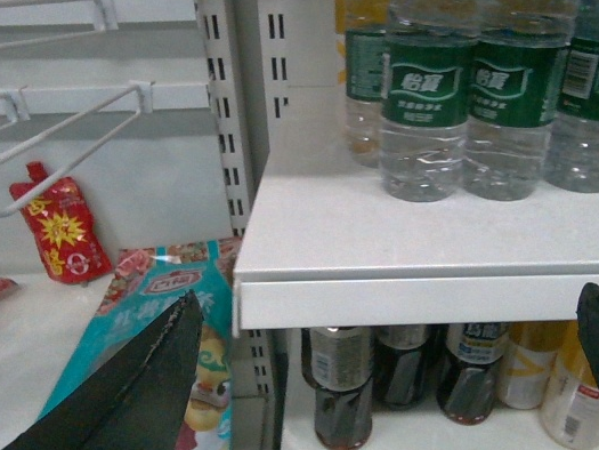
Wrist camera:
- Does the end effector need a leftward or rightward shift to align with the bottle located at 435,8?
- Right.
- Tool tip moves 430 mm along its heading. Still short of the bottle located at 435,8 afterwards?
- No.
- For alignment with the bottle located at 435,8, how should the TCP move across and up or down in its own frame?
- 49 mm to the right, then 35 mm up.
